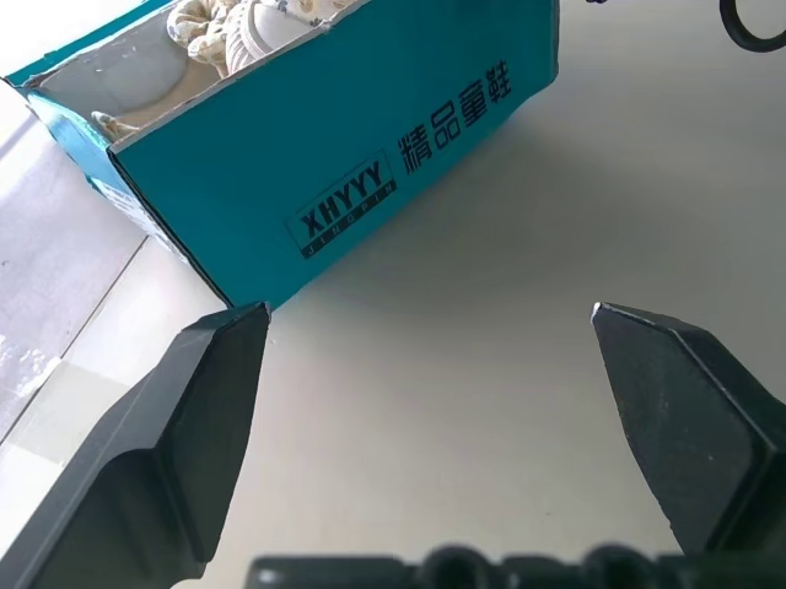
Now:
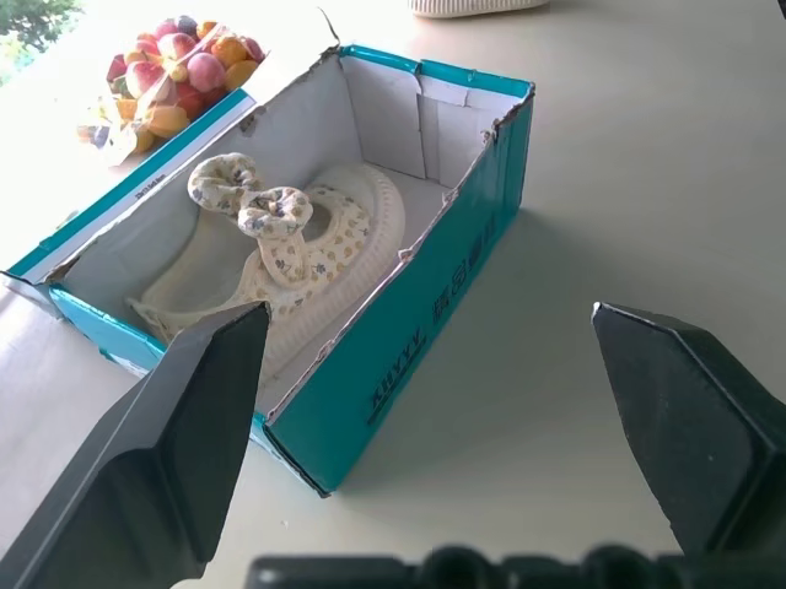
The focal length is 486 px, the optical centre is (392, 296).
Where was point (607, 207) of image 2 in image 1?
[620, 88]
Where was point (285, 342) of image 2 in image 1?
hidden
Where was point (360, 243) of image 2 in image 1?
hidden
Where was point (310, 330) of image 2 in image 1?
hidden
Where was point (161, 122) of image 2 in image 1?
out of view
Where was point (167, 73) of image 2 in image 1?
out of view
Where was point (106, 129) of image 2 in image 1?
out of view
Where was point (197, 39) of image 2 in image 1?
out of view
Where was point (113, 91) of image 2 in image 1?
out of view
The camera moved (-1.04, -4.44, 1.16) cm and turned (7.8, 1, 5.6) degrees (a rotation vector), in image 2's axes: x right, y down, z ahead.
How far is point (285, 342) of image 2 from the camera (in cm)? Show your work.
Match in image 1: hidden, so can't triangulate
Estimated depth ≈ 25.1 cm
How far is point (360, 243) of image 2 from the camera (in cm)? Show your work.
Match in image 1: hidden, so can't triangulate
Estimated depth ≈ 27.4 cm
